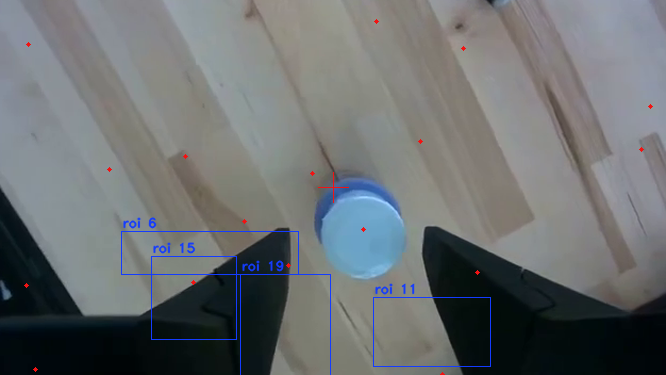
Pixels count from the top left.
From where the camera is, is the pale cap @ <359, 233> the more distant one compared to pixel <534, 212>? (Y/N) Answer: N
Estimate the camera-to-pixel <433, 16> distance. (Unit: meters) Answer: 0.183
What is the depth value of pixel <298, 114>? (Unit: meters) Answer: 0.189
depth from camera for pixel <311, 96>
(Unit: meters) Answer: 0.188
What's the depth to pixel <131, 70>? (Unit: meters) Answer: 0.192
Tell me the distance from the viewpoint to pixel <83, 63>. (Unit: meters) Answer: 0.192
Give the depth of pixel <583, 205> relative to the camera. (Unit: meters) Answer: 0.193
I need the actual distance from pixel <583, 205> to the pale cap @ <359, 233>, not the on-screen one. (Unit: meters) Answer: 0.156
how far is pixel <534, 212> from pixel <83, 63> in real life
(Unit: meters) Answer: 0.269
